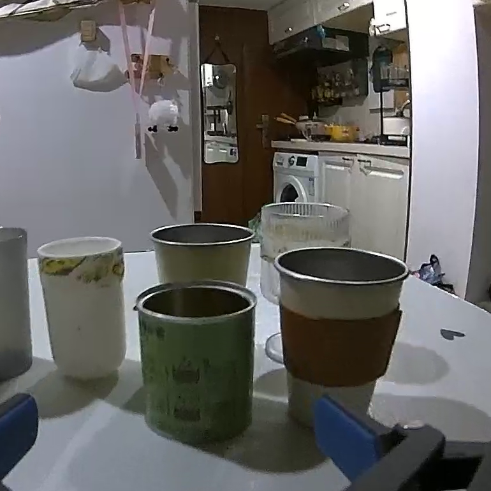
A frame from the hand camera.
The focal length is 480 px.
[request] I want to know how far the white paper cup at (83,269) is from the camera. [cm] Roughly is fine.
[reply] The white paper cup at (83,269) sits about 32 centimetres away.
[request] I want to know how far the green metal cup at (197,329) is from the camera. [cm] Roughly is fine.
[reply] The green metal cup at (197,329) sits about 26 centimetres away.
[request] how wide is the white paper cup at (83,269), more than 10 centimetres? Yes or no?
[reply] no
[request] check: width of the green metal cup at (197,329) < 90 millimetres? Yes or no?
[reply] yes
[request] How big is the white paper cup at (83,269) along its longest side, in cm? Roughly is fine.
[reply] I make the white paper cup at (83,269) about 11 centimetres.
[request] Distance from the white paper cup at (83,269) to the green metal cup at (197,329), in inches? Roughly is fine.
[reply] I get 4 inches.
